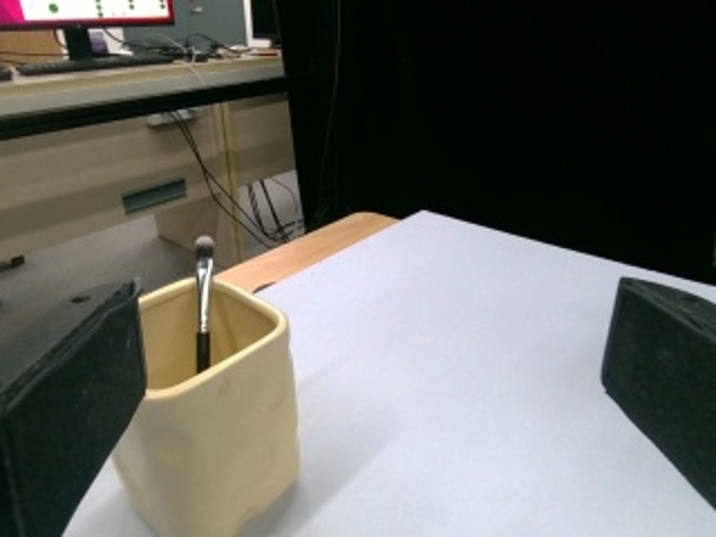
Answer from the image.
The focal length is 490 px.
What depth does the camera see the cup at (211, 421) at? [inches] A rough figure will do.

8 inches

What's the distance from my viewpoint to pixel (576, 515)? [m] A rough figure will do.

0.26 meters

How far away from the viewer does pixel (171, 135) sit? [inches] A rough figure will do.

57 inches

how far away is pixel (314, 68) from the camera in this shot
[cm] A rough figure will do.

139 centimeters

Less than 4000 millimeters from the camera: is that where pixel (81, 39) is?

yes

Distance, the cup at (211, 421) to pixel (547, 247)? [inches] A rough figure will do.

18 inches

